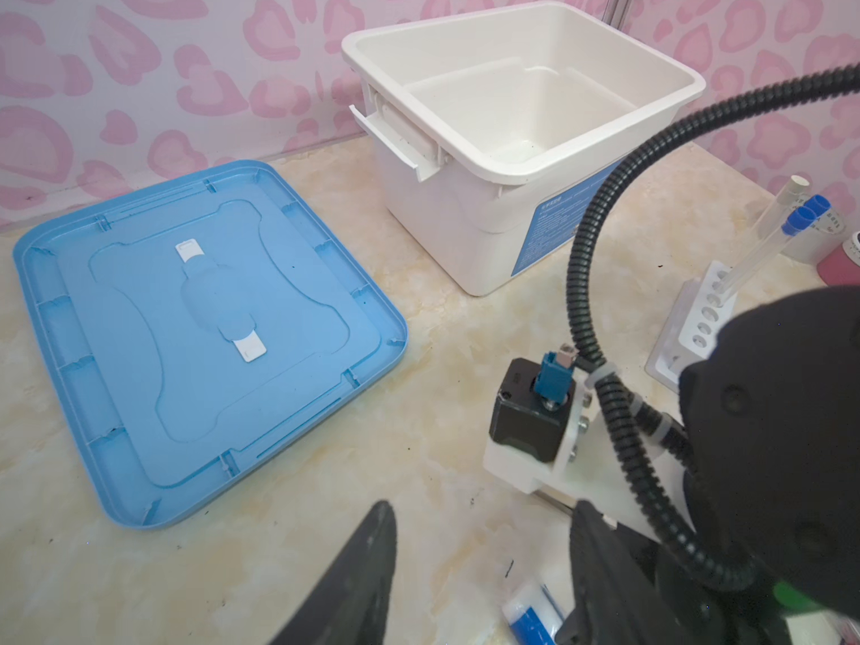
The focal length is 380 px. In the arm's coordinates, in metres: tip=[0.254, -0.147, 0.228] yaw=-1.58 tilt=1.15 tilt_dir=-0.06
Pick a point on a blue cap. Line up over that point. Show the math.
Blue cap: at (801, 216)
Going straight down, the gripper lands at: (433, 594)
Error right in the picture ≈ 0.268 m
Error up in the picture ≈ 0.219 m
Picture right, in the arm's axes = (cos(yaw), sin(yaw)) = (cos(-1.58), sin(-1.58)) = (-0.009, -1.000)
Picture up, in the arm's axes = (-sin(yaw), cos(yaw)) = (1.000, -0.009)
Move = error right * picture right + error up * picture up = 0.268 * (-0.009, -1.000) + 0.219 * (1.000, -0.009) = (0.217, -0.270) m
New position = tip + move = (0.254, -0.147) + (0.217, -0.270) = (0.471, -0.417) m
Distance to move = sqrt(0.217^2 + (-0.270)^2) = 0.346 m
Lined up before moving (within 0.02 m)? 0.346 >= 0.02, so no
